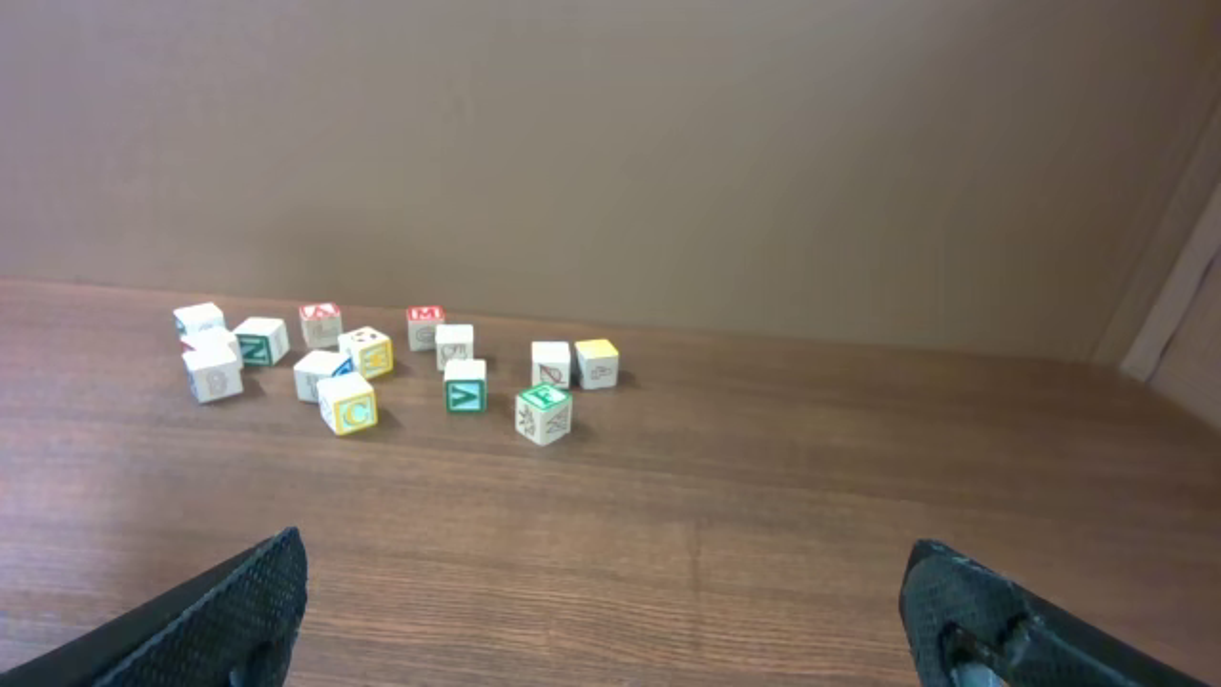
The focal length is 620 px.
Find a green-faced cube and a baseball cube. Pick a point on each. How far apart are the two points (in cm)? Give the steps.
Green-faced cube: at (464, 371), depth ≈ 47.0 cm
Baseball cube: at (367, 344), depth ≈ 49.5 cm
Gap across the image ≈ 8.6 cm
Depth gap = 49.5 - 47.0 = 2.5 cm
Straight-line distance = √(gap across the image² + depth gap²) = √(8.6² + 2.5²) = 9.0 cm
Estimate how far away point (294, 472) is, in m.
0.393
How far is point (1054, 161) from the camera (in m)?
0.566
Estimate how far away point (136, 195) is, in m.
0.594
